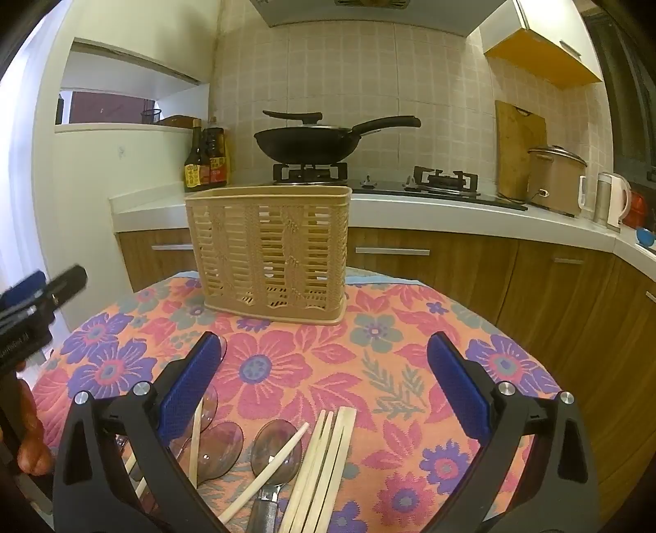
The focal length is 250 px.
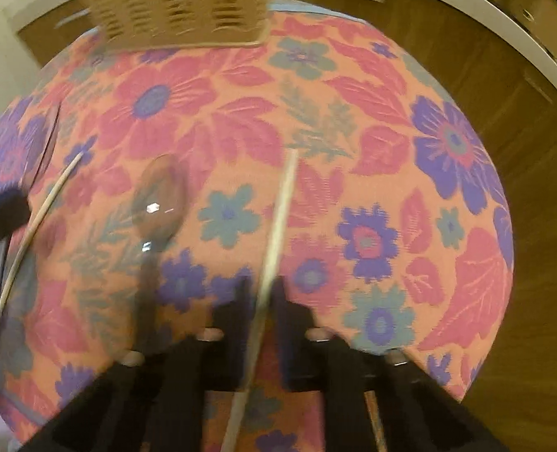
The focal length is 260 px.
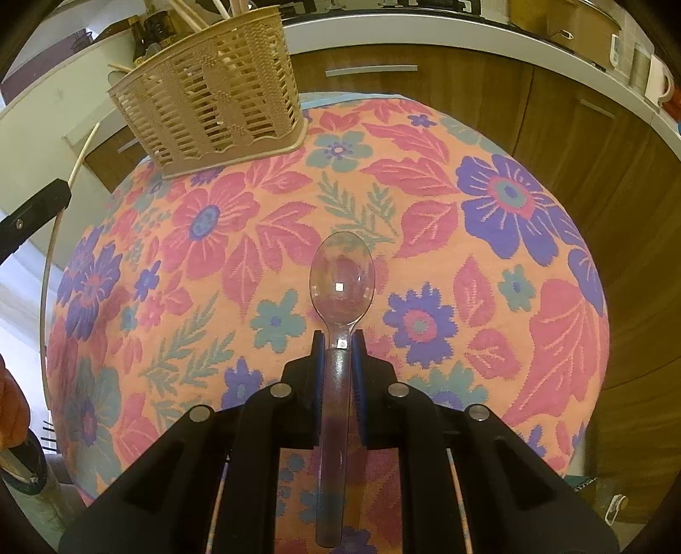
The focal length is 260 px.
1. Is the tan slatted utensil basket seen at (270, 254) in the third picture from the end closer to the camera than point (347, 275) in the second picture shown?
No
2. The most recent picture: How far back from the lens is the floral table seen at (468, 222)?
6.5 inches
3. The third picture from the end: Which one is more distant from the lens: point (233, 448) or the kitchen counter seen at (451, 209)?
The kitchen counter seen at (451, 209)
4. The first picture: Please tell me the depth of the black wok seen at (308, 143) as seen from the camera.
23.3 inches
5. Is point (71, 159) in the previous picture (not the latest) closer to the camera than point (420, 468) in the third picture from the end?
No
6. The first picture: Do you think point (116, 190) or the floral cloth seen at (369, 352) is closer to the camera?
The floral cloth seen at (369, 352)
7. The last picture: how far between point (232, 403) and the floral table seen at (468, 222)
7.5 inches
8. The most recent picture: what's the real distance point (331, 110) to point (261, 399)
11.9 inches
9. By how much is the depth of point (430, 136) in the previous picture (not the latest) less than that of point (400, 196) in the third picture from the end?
12.2 inches
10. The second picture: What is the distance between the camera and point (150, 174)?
5.7 inches
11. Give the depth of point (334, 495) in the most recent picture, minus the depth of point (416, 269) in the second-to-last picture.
-2.2 inches
